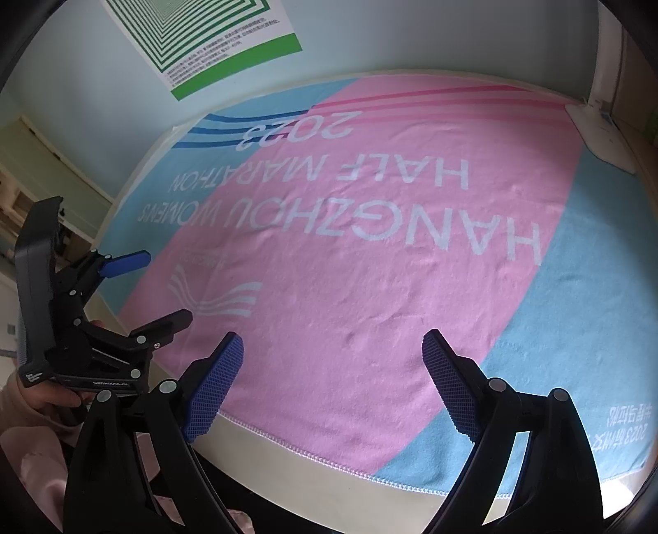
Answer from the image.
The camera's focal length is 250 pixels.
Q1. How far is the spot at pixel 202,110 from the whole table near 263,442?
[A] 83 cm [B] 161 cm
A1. A

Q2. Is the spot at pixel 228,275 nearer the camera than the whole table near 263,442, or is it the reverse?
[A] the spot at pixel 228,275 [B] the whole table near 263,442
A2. B

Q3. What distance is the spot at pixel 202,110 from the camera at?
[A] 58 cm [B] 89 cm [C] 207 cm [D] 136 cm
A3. A

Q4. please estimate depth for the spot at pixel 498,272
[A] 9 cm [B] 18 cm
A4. B

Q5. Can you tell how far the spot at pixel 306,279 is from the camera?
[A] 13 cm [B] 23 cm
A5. B

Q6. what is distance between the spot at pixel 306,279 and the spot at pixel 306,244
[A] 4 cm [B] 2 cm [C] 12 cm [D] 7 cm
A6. A

